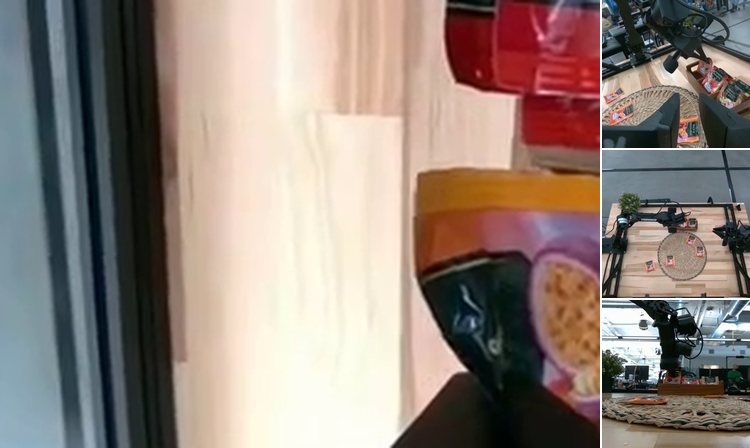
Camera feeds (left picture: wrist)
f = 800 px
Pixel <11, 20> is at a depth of 180.1 centimeters.
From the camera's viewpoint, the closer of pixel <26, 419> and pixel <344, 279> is pixel <344, 279>.
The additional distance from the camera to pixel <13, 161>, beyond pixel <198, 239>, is 161.6 centimeters.
